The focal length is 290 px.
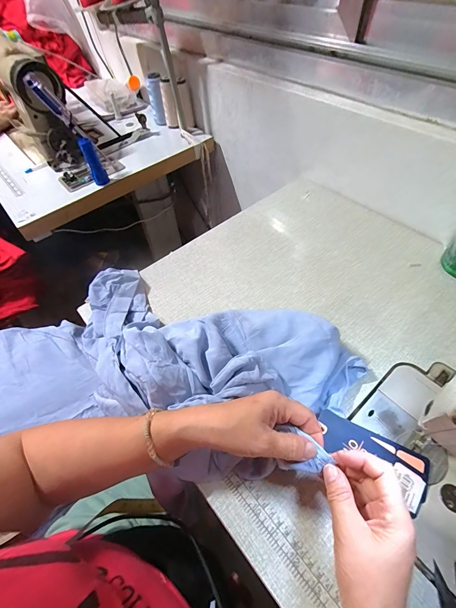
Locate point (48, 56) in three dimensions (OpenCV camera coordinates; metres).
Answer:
(-0.577, -0.795, 0.936)

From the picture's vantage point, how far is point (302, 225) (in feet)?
1.827

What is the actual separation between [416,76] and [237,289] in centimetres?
42.7

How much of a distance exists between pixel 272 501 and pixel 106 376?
23.1 cm

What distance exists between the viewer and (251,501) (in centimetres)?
30.2

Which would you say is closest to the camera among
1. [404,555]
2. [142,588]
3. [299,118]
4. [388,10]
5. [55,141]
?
[404,555]

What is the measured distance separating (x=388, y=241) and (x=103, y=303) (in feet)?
1.617

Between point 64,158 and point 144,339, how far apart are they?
2.071ft

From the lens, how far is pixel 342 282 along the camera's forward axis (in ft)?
1.548

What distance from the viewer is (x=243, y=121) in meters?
0.693

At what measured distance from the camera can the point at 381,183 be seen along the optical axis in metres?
0.539

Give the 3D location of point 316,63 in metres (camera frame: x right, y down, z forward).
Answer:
(0.172, -0.465, 0.564)

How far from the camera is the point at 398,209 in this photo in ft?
1.767

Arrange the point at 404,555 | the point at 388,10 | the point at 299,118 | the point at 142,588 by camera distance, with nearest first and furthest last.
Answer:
the point at 404,555
the point at 142,588
the point at 388,10
the point at 299,118

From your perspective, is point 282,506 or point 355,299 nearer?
point 282,506

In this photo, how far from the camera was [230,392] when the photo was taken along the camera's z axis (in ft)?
1.071

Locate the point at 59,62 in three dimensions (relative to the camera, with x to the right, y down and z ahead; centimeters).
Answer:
(-55.9, -79.9, 96.5)

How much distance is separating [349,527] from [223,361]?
0.191m

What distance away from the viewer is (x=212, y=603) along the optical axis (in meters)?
0.331

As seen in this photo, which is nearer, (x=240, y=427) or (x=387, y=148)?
(x=240, y=427)

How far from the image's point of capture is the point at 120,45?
934mm

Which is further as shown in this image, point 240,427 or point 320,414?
point 320,414

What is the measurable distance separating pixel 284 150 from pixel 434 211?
33.0 cm
